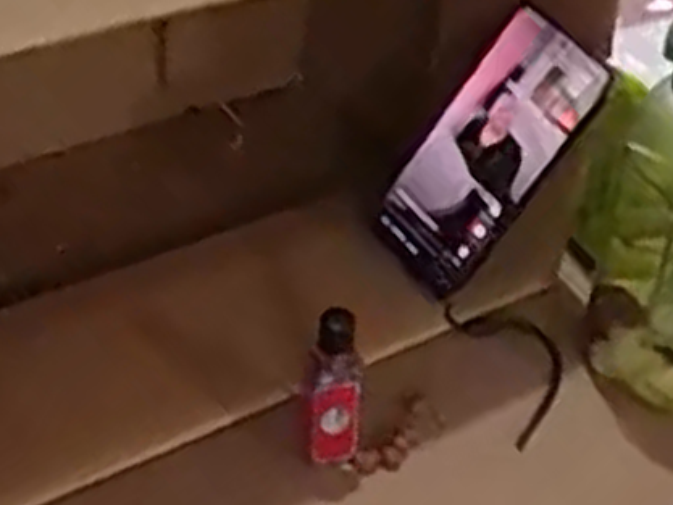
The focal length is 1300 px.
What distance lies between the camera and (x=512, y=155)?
2.325ft

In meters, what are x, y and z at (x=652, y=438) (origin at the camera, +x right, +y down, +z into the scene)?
(0.168, 0.098, 0.691)

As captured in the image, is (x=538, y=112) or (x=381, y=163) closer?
(x=538, y=112)

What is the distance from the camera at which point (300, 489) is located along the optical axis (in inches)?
25.74

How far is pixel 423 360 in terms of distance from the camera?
704mm

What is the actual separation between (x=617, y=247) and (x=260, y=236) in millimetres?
207

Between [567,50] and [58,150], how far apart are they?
0.330m

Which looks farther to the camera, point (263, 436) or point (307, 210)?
point (307, 210)

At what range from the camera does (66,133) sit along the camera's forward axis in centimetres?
82.4

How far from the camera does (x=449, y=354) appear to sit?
712 mm

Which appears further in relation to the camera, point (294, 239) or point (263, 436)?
point (294, 239)

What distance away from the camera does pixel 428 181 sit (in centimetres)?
73.9

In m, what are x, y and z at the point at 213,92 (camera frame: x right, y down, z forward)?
(-0.082, -0.107, 0.868)

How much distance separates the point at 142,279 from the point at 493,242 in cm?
19.6

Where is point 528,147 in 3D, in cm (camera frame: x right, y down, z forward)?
(10.3, -5.6, 69.8)

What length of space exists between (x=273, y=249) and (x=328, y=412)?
6.44 inches

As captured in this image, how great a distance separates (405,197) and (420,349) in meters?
0.093

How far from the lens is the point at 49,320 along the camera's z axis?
0.689 m

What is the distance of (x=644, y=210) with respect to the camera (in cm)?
67.8

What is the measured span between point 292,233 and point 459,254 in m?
0.105

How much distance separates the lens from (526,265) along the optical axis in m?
0.734
